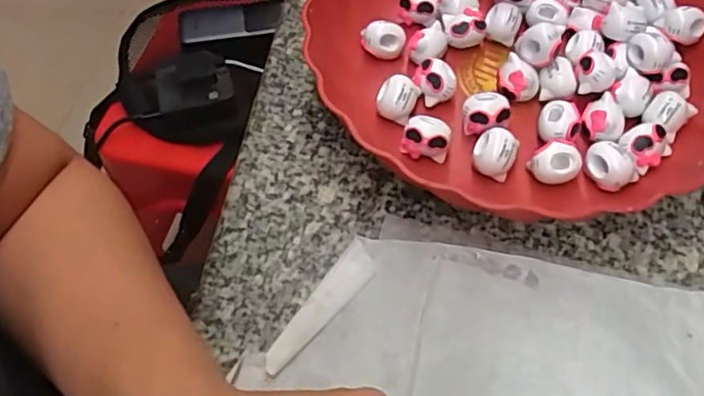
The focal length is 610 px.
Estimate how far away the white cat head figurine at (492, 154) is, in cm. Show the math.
Endpoints: (507, 128), (483, 176)
Physical size: about 2.8 cm
Size in the image = sqrt((507 - 483)^2 + (176 - 128)^2) = 54 px
Depth = focal length * physical size / size in the image = 610 * 2.8 / 54 = 31.6 cm
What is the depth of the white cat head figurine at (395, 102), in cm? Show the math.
Endpoints: (407, 76), (387, 121)
Physical size: about 2.8 cm
Size in the image = sqrt((407 - 387)^2 + (121 - 76)^2) = 49 px
Depth = focal length * physical size / size in the image = 610 * 2.8 / 49 = 34.9 cm
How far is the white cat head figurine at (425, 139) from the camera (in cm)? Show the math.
Endpoints: (401, 139), (450, 139)
Physical size: about 2.7 cm
Size in the image = 450 - 401 = 49 px
Depth = focal length * physical size / size in the image = 610 * 2.7 / 49 = 33.6 cm
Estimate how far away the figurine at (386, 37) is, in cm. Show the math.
Endpoints: (360, 40), (406, 40)
Physical size: about 2.9 cm
Size in the image = 406 - 360 = 46 px
Depth = focal length * physical size / size in the image = 610 * 2.9 / 46 = 38.5 cm
